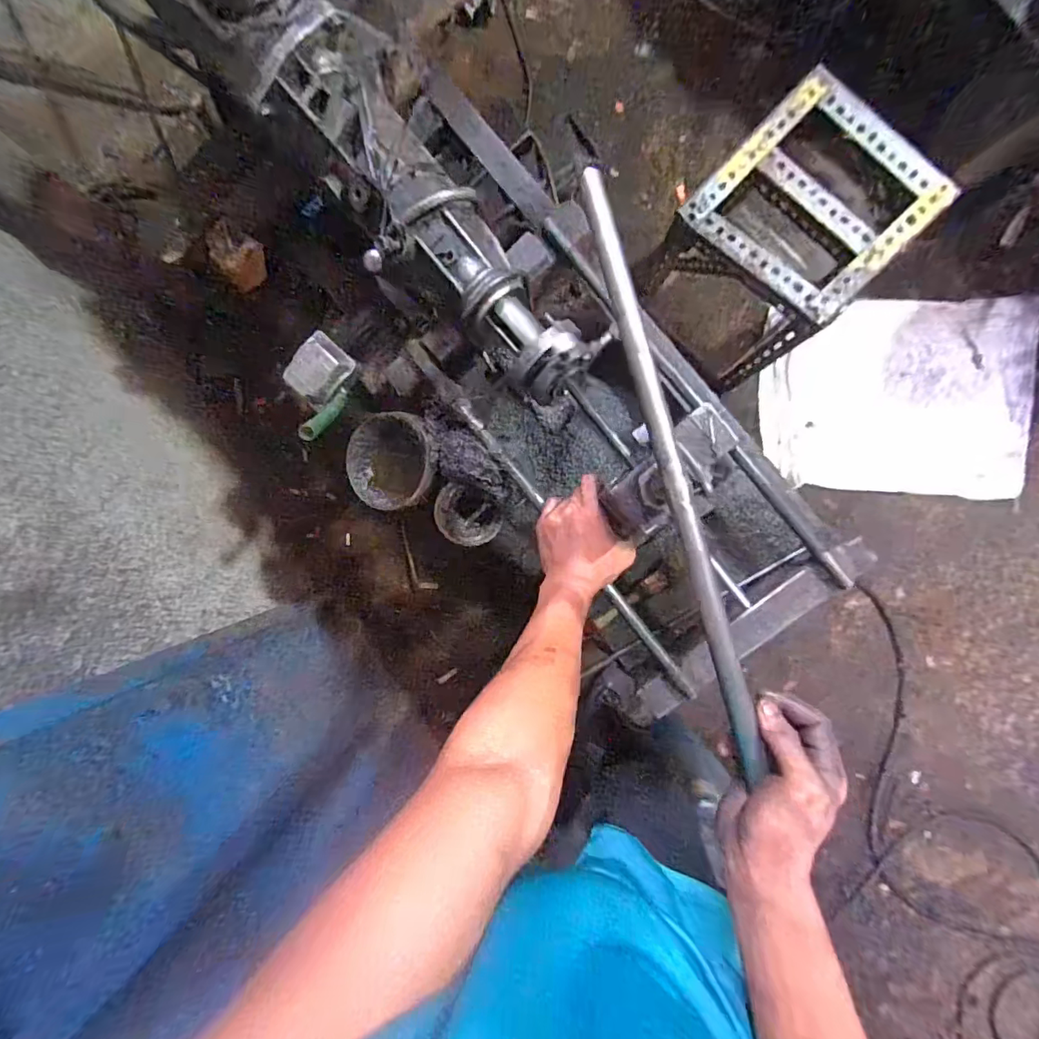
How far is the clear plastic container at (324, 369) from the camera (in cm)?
66.7
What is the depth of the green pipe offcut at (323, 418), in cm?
63.4
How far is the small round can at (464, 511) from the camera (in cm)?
64.9
